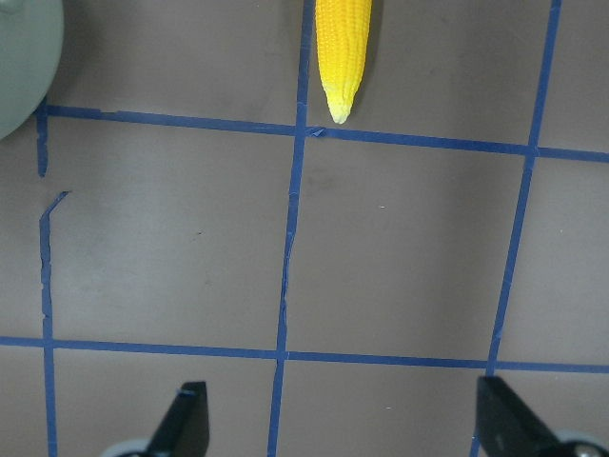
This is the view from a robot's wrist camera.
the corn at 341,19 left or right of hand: right
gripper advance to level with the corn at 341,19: 23.5cm
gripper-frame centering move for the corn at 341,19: right by 1.5cm, then up by 21.2cm
